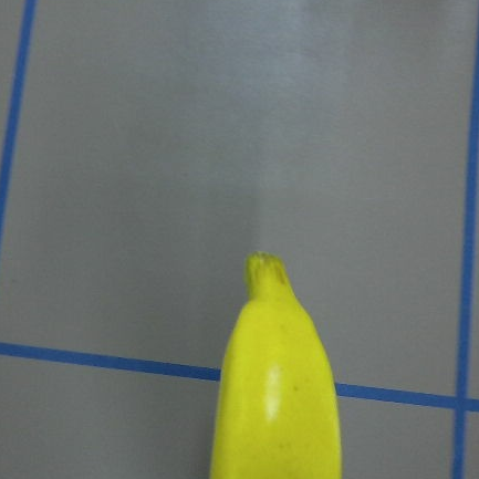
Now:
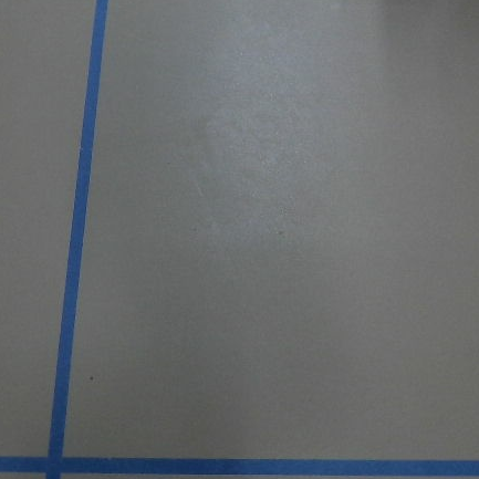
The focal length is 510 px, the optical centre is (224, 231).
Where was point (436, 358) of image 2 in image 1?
hidden
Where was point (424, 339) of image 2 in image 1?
hidden
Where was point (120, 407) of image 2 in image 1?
[35, 308]
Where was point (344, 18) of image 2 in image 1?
out of view
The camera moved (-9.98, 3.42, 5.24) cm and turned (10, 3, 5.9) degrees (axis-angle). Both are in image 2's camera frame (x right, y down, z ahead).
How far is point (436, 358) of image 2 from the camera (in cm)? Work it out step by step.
Match in image 1: hidden, so can't triangulate
Depth by eye ~ 36.3 cm
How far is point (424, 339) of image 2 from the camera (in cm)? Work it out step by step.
Match in image 1: hidden, so can't triangulate
Depth by eye ~ 36.7 cm
